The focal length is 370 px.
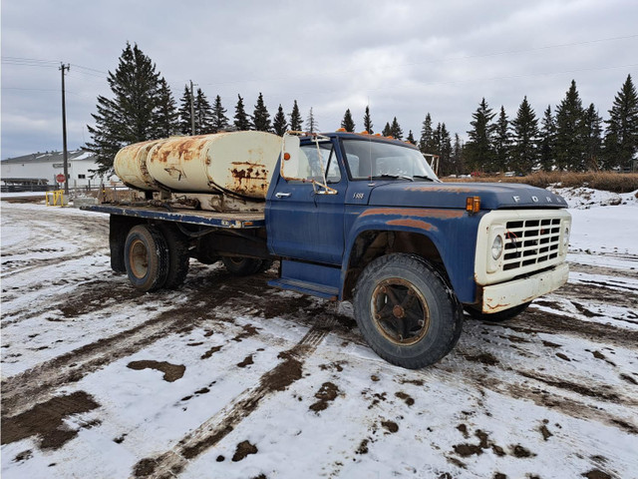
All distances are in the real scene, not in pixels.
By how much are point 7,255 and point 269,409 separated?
9.02 meters

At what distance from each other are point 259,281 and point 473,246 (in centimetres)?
426

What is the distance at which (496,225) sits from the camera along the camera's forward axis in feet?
9.53

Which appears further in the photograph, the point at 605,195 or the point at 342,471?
the point at 605,195

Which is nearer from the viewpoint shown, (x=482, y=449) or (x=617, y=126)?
(x=482, y=449)

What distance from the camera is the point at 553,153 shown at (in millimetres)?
49812

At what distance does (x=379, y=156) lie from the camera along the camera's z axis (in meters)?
4.24

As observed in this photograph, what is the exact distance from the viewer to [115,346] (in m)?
3.78

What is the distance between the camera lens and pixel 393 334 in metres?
3.41

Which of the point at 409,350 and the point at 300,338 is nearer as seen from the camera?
the point at 409,350

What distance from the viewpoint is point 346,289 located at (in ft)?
12.7

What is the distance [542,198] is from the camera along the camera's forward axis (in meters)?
3.51

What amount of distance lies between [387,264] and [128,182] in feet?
18.6

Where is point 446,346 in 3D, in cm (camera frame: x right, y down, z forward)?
(106, 89, 309)

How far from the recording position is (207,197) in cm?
561

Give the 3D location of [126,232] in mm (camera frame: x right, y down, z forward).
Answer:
(-3437, -133, 6609)

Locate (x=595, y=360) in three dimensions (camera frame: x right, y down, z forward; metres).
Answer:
(2.53, 1.11, 3.39)

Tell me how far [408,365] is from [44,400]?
115 inches

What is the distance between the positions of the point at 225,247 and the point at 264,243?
94 cm

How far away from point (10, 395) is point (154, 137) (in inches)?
1526

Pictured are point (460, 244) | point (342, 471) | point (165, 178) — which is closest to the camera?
point (342, 471)

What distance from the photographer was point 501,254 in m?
2.96

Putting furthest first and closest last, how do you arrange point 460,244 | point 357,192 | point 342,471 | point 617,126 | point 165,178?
point 617,126
point 165,178
point 357,192
point 460,244
point 342,471
